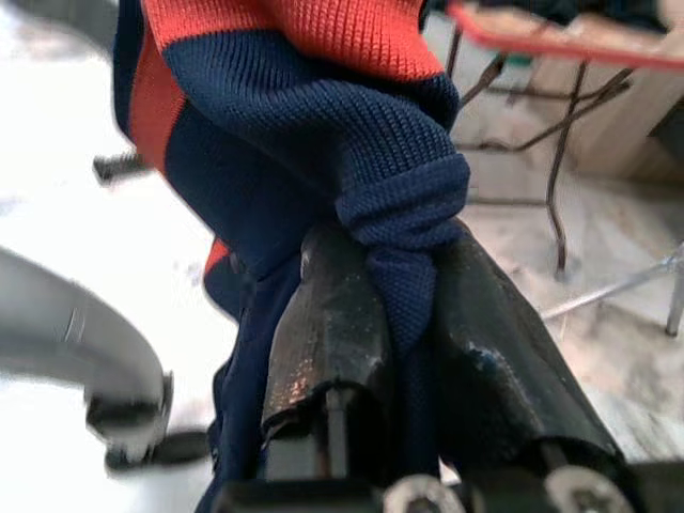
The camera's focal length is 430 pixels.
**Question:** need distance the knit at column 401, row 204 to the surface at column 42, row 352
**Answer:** 39.4 cm

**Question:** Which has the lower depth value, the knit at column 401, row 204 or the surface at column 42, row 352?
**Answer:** the knit at column 401, row 204

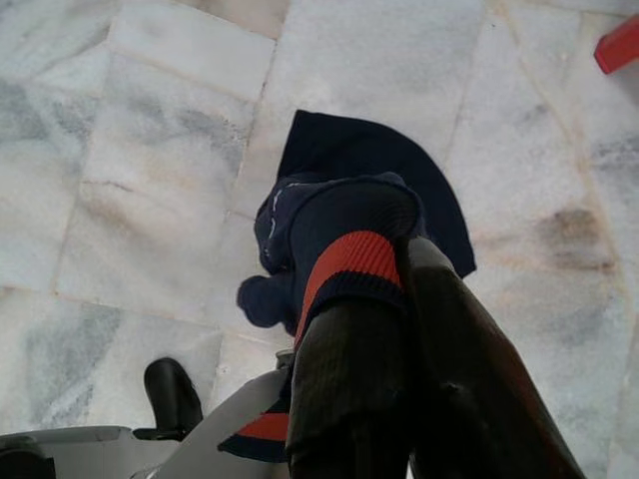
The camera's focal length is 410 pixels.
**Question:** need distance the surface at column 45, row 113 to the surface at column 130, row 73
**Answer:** 17.1 cm

